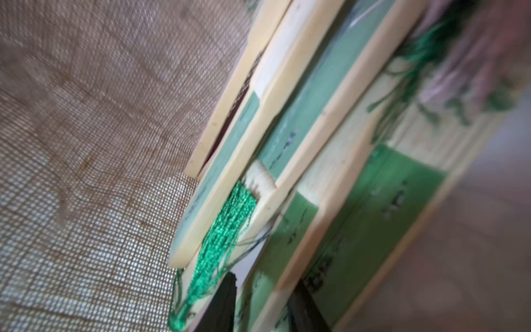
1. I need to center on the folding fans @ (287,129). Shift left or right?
right
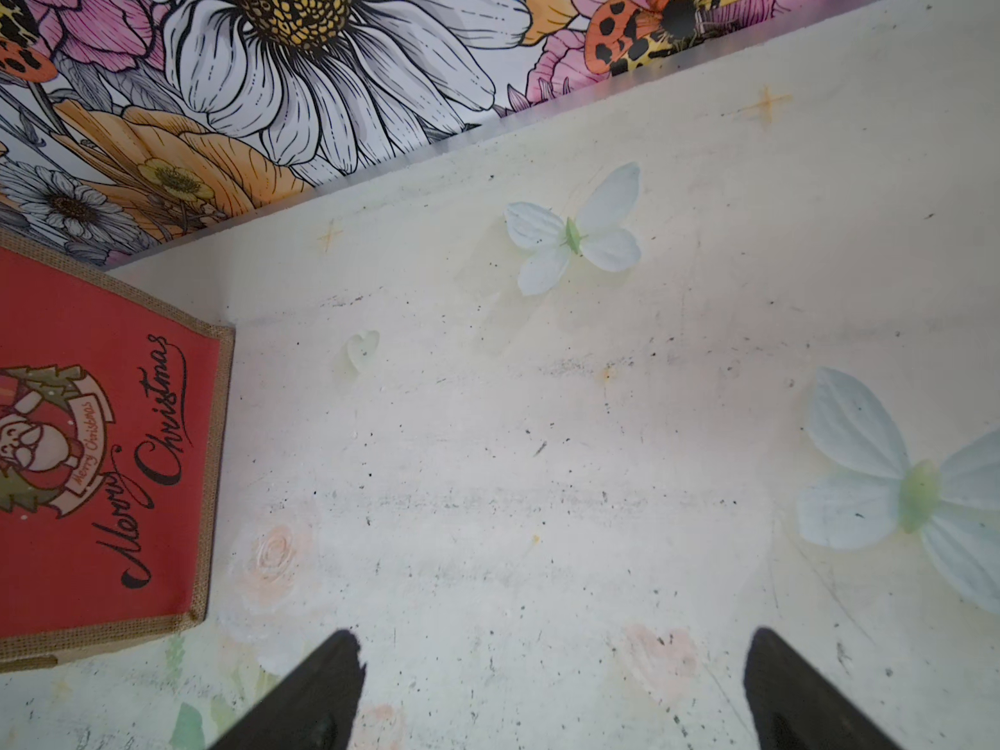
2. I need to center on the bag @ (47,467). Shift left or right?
left
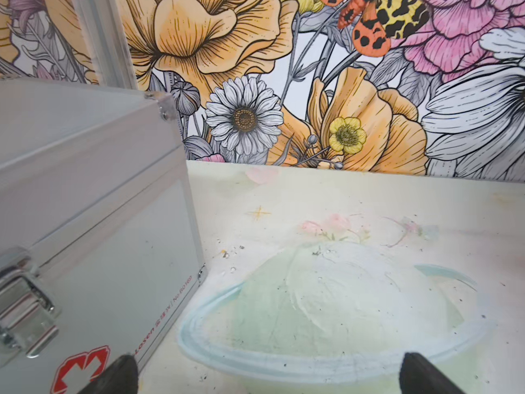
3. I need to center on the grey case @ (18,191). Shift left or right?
left
